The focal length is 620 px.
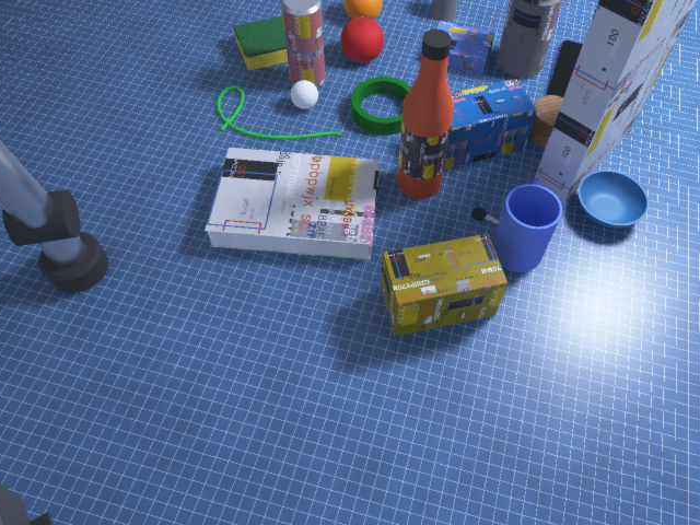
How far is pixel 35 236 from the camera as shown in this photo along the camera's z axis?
66.7cm

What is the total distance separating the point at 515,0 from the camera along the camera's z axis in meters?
0.857

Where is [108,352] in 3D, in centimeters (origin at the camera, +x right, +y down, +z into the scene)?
(-26.6, 10.0, 71.1)

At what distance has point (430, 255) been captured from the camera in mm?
685

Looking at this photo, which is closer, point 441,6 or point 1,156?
point 1,156

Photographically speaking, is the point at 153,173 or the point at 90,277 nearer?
the point at 90,277

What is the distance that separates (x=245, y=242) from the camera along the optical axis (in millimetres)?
772

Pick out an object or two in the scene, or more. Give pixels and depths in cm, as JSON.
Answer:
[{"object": "box", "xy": [489, 123], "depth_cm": 79.9}, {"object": "book", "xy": [295, 203], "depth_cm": 77.8}]

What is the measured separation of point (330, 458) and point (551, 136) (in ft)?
1.512

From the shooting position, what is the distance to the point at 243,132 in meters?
0.887

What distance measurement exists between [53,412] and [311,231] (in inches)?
13.28

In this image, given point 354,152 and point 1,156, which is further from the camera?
point 354,152

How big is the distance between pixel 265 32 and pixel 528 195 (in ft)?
1.624

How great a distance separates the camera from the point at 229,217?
76.8 cm

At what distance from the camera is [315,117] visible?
90.7 centimetres

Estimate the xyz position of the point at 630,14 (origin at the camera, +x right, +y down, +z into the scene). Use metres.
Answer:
(0.271, -0.239, 0.583)

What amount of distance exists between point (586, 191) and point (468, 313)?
0.853 ft

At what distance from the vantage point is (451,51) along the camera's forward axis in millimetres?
942
